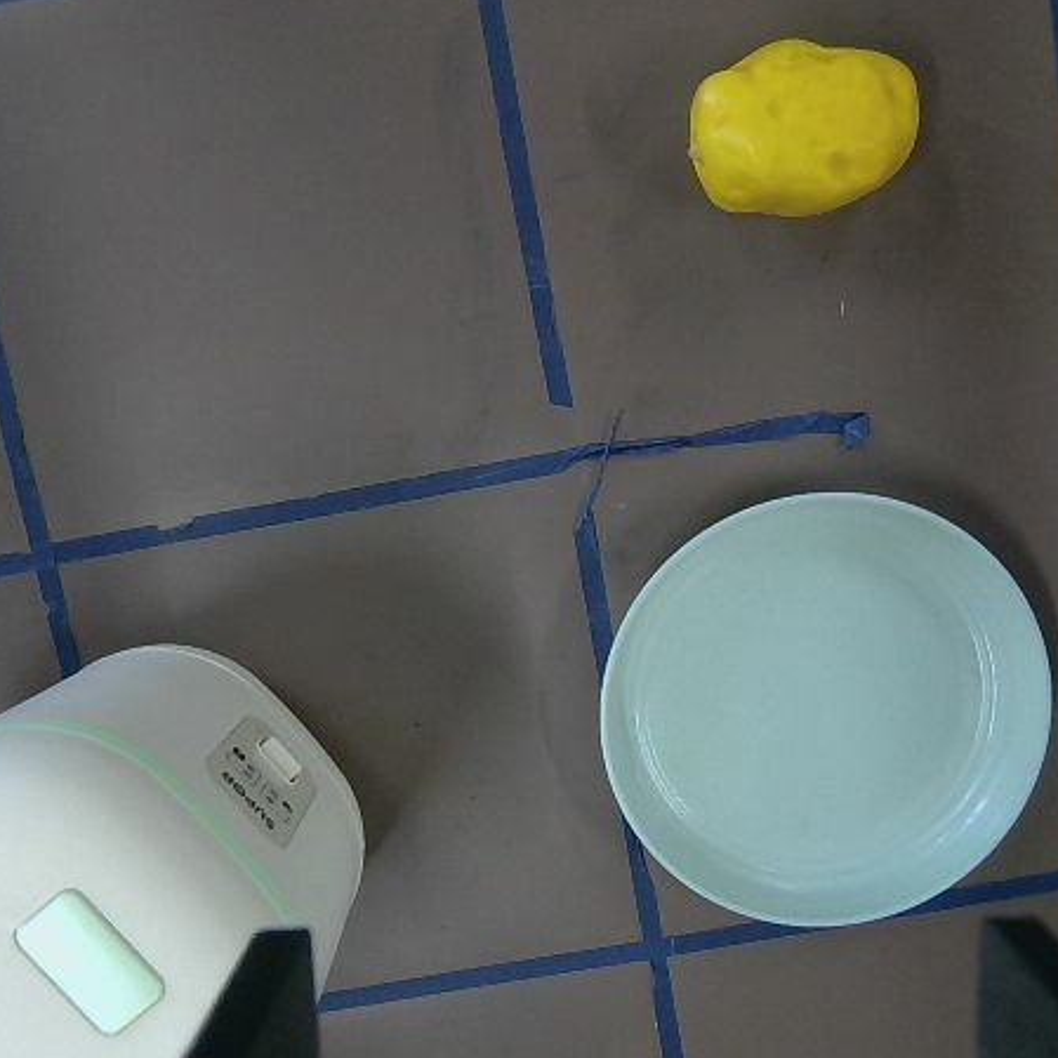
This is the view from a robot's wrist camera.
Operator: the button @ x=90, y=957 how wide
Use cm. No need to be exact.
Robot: 3 cm
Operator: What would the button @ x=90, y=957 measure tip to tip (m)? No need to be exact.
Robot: 0.04 m
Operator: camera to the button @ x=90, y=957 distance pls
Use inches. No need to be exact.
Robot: 13 in
